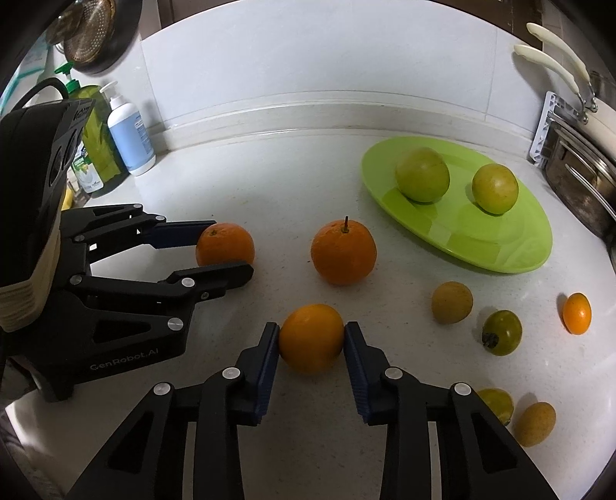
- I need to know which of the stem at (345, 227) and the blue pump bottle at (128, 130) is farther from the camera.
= blue pump bottle
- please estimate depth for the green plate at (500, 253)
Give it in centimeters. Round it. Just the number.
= 14
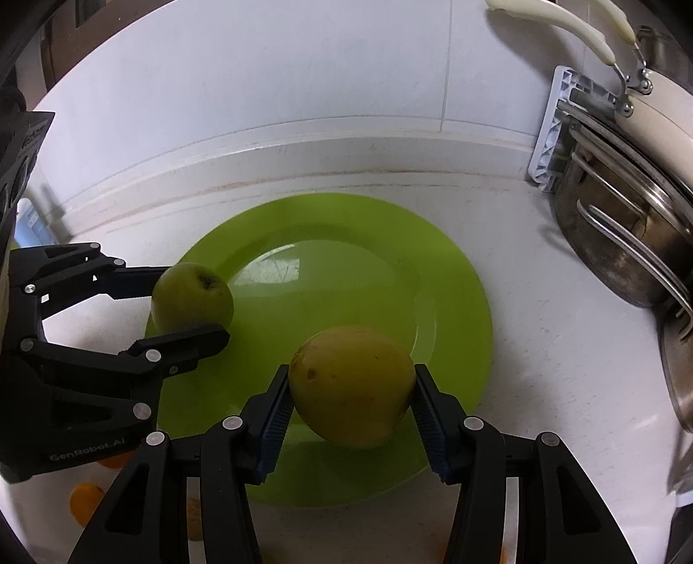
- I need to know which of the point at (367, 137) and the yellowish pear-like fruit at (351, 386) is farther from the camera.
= point at (367, 137)
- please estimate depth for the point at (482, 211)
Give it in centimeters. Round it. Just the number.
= 24
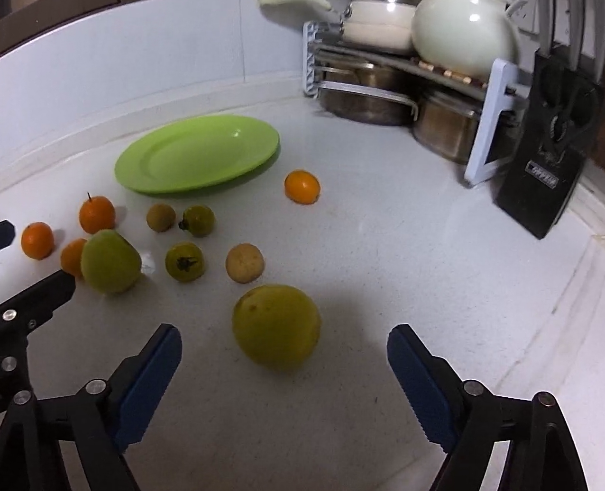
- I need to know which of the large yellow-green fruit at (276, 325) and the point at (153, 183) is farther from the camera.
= point at (153, 183)
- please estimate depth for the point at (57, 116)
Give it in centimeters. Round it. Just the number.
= 34
